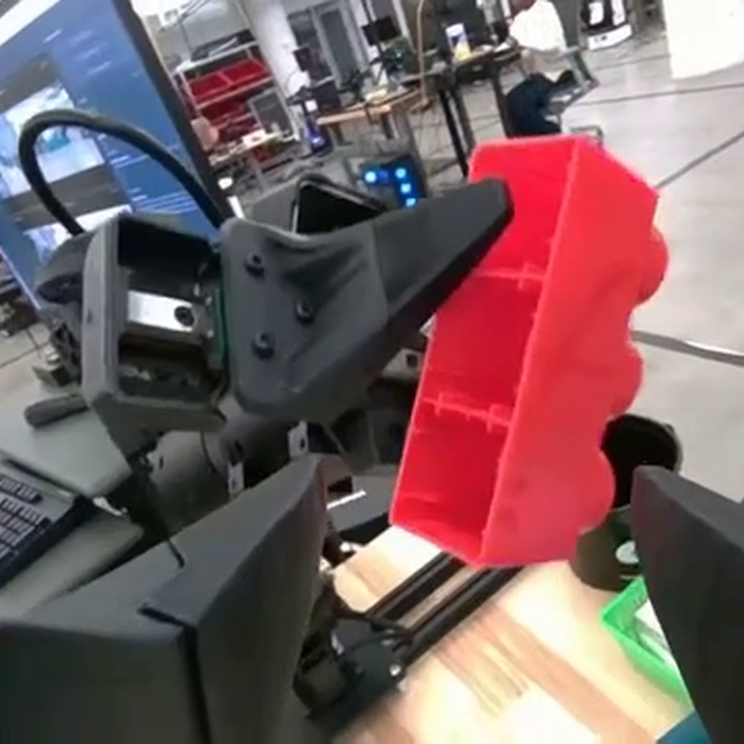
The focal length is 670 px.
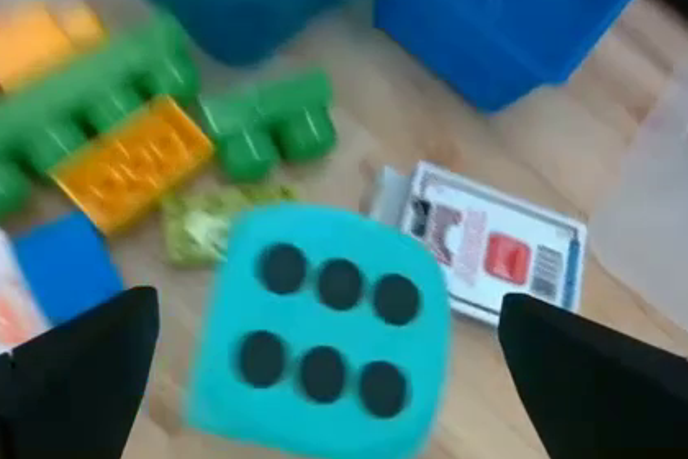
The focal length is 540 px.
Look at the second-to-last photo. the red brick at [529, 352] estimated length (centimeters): 9.6
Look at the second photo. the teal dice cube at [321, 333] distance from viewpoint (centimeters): 16.5
